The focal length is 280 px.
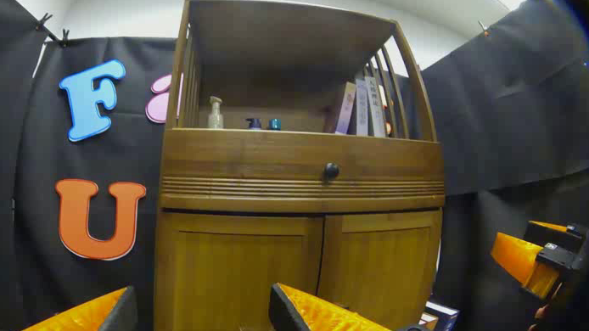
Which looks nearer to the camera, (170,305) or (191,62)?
(170,305)

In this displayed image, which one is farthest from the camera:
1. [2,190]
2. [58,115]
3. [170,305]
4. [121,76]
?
[121,76]

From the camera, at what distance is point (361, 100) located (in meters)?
0.741

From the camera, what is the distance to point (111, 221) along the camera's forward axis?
641mm

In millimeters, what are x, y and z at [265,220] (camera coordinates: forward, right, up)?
(395, -41, -92)

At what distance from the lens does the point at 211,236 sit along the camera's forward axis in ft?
1.213

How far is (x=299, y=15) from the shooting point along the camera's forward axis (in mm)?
610

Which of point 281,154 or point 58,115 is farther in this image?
point 58,115

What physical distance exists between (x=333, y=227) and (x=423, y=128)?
35.4 centimetres

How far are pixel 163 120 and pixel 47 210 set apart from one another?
1.610 feet

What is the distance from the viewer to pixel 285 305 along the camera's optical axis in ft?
0.402

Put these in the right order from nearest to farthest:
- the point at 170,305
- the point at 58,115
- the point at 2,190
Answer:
the point at 170,305
the point at 2,190
the point at 58,115

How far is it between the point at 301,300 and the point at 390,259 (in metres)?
0.375

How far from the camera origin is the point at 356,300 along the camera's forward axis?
41.6 cm

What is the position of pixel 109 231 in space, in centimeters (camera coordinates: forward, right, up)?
(63.4, -52.8, -22.6)

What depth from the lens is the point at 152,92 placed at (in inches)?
30.69

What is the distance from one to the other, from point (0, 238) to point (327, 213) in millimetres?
822

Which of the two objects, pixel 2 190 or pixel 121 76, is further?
pixel 121 76

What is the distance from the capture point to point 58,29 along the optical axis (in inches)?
26.01

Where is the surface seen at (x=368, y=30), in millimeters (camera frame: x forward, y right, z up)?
(686, 247, 430)

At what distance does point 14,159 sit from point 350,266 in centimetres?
91.9

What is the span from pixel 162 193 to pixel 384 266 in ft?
1.311

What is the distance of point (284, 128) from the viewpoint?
2.729ft
